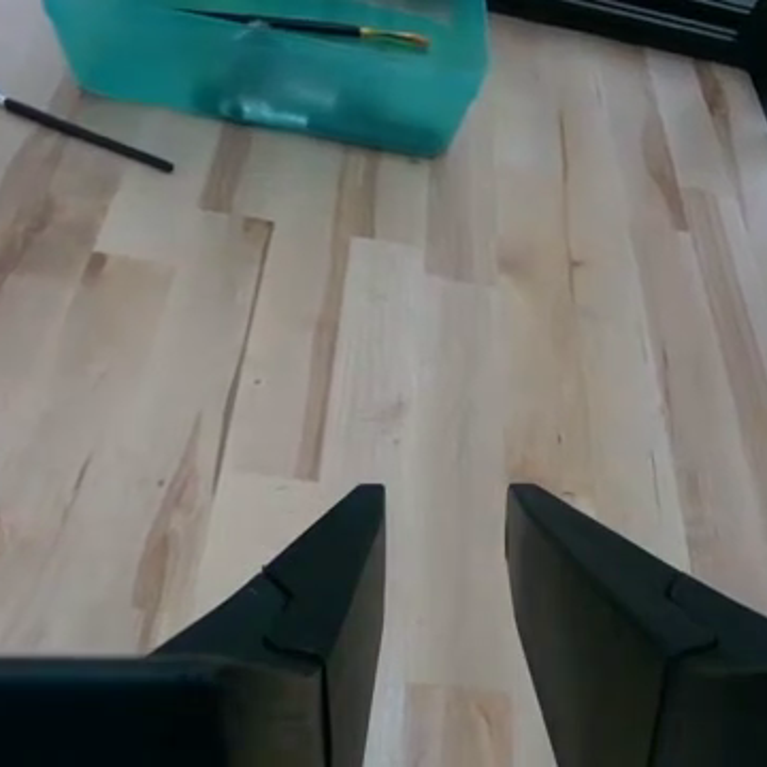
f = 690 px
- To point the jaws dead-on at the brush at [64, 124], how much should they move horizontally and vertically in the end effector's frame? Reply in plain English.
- The horizontal and vertical correction to target the brush at [64, 124] is 19.7 centimetres to the left and 6.5 centimetres up.
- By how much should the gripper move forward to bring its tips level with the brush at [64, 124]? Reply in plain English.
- For the fingertips to be even with the brush at [64, 124], the arm must advance 32.5 centimetres.
